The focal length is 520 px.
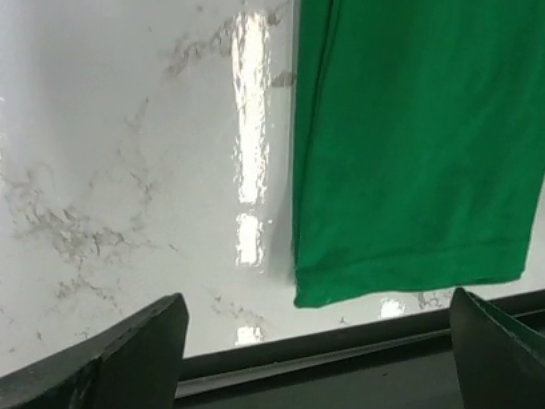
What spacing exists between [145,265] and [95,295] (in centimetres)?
2.6

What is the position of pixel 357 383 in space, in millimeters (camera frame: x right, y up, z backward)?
(53, -111, -314)

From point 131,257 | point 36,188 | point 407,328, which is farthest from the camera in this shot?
point 407,328

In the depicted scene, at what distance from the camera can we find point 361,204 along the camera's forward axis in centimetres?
25.2

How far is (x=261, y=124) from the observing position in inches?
9.22

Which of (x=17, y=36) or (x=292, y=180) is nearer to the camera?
(x=17, y=36)

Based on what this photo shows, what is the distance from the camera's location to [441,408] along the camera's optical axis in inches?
13.71

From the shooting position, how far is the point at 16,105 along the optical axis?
0.202 meters

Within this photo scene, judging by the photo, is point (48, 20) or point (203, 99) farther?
point (203, 99)

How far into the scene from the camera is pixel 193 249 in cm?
24.6

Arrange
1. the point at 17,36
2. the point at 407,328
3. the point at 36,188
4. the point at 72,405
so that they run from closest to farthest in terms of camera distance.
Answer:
1. the point at 72,405
2. the point at 17,36
3. the point at 36,188
4. the point at 407,328

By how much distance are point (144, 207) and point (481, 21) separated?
0.577 feet

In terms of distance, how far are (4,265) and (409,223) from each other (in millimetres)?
185

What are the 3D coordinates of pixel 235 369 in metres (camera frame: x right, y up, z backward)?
(-0.020, -0.090, -0.282)

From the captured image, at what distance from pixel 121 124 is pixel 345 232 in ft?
0.365

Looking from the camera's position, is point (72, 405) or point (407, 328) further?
point (407, 328)

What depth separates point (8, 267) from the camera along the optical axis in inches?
8.78

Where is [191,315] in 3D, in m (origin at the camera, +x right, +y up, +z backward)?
(-0.040, -0.055, -0.259)

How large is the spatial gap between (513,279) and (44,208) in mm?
249

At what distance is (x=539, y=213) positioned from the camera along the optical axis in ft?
1.024

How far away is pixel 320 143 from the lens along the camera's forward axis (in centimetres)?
23.6

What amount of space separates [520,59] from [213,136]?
158mm

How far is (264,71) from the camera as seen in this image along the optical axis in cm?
22.6
